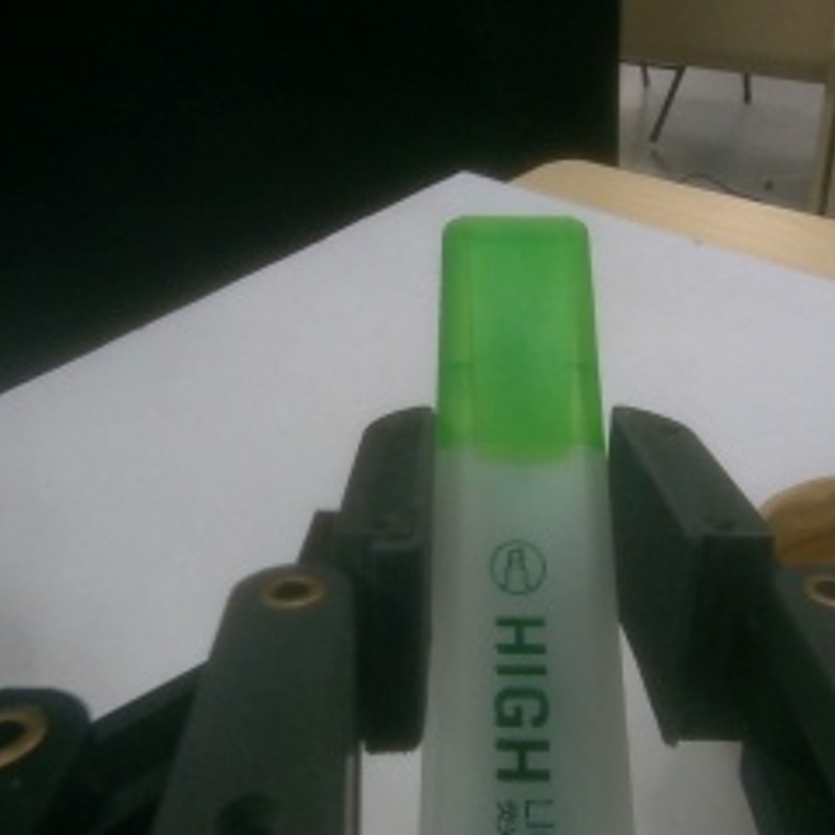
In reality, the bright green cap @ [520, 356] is 0.02 meters wide.
